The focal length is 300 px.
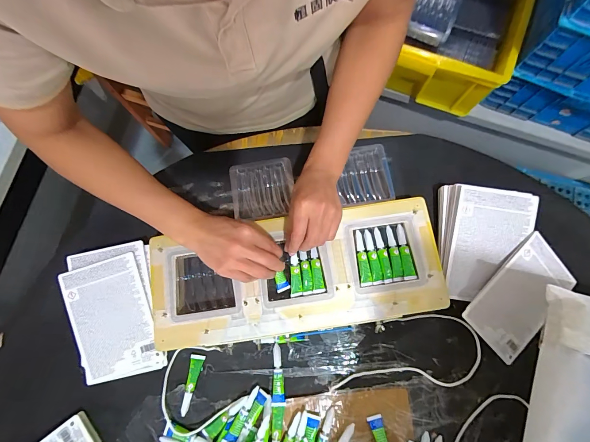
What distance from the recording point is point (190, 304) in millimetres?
445

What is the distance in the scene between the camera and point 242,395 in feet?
1.454

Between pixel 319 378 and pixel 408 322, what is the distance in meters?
0.160

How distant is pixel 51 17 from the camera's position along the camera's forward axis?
0.200 meters

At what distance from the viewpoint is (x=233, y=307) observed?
43.7 cm

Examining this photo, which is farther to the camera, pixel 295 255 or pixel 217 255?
pixel 295 255

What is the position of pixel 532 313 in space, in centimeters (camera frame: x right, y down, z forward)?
(35.0, 13.7, 44.8)

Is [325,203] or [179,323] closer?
[325,203]

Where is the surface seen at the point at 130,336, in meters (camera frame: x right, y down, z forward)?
(-0.245, 0.173, 0.442)

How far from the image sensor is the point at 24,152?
54.4cm

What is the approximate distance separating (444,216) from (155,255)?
0.450 meters

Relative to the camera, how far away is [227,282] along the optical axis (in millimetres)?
455

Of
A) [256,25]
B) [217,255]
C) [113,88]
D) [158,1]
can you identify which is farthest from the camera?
[113,88]

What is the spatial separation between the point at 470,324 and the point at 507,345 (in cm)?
6.7

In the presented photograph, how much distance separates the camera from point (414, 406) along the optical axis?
43.9 cm

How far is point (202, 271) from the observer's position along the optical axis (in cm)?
45.9

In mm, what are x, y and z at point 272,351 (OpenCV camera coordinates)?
(-34, 198, 454)

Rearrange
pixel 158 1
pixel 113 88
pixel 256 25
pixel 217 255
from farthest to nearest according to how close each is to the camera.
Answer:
pixel 113 88 > pixel 217 255 > pixel 256 25 > pixel 158 1

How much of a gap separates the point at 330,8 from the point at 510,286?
17.07 inches

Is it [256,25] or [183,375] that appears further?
[183,375]

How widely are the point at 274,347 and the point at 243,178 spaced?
27.5cm

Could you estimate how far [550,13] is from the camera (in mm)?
554

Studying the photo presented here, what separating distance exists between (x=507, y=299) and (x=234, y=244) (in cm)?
39.6
